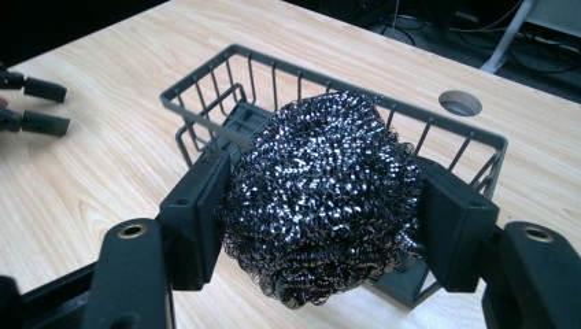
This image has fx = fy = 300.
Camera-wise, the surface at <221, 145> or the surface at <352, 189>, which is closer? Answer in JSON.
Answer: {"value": "surface at <352, 189>"}
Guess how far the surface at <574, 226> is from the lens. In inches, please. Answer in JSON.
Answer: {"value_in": 10.2}
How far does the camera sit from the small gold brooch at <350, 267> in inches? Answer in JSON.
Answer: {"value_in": null}
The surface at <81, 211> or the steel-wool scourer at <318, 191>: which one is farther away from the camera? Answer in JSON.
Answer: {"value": "surface at <81, 211>"}
